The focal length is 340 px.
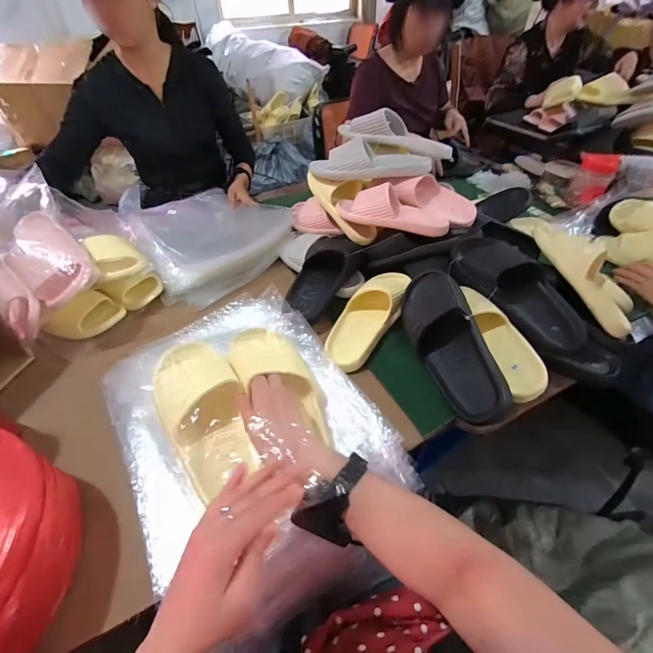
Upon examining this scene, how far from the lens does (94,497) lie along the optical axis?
1.500 ft

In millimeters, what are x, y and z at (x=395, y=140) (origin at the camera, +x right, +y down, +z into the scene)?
(162, -434, 796)

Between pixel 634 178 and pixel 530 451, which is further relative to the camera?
pixel 530 451

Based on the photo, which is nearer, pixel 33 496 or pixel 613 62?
pixel 33 496

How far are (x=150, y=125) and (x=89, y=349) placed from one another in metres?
0.770

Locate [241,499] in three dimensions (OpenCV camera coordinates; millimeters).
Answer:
(-78, 159, 312)

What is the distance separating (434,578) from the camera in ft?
1.098

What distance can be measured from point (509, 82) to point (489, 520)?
186.8 cm

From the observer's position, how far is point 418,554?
0.345m

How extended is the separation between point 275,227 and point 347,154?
0.830ft

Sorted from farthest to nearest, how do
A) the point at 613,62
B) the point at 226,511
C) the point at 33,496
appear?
the point at 613,62 → the point at 33,496 → the point at 226,511

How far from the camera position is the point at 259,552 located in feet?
0.952

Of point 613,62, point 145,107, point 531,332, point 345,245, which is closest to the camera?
point 531,332

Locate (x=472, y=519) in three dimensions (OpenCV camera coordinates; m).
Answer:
(0.419, 0.554, 0.976)

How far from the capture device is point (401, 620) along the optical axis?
43.1 cm

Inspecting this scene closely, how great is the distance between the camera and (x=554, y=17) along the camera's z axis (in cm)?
162.9

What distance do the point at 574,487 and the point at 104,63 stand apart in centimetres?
195.1

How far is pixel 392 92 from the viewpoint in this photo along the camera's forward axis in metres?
1.369

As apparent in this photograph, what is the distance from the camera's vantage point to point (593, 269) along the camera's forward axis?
665mm

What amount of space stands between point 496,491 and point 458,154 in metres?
1.277

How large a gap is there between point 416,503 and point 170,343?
49.8 centimetres

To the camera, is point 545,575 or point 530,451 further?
point 530,451

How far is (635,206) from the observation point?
3.012 feet
